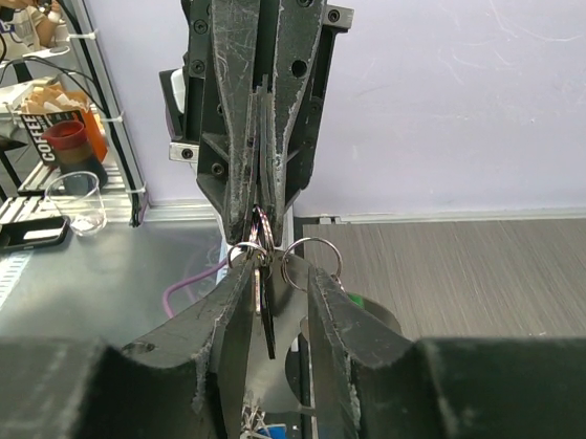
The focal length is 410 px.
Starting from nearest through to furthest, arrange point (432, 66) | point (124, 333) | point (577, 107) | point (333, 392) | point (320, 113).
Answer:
point (333, 392), point (320, 113), point (124, 333), point (432, 66), point (577, 107)

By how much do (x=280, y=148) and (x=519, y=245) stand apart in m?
0.674

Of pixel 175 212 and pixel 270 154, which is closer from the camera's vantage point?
pixel 270 154

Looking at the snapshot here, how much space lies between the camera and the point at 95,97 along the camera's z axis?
2.105ft

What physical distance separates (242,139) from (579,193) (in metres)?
0.875

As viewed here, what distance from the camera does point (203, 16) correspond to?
18.7cm

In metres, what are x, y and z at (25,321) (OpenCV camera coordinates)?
(-0.404, 0.154, 0.606)

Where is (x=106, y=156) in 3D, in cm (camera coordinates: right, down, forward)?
(-42.9, -14.5, 93.5)

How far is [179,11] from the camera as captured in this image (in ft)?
1.909

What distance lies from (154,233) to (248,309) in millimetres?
660

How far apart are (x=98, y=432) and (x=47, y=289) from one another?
0.729 m

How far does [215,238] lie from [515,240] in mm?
525

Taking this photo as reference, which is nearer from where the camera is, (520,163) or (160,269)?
(160,269)

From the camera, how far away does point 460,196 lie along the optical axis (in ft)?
2.679

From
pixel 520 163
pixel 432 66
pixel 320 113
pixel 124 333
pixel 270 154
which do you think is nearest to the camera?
pixel 270 154

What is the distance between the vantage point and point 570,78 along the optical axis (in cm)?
65.7

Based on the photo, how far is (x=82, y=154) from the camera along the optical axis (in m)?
0.809

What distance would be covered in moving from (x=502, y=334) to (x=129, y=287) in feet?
1.854

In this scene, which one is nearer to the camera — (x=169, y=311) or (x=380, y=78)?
(x=169, y=311)

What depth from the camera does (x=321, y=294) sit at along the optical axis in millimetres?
110

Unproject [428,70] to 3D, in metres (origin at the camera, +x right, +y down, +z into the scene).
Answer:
(0.213, -0.234, 0.649)

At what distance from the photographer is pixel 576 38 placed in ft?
2.025

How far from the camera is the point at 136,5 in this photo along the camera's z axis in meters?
0.575
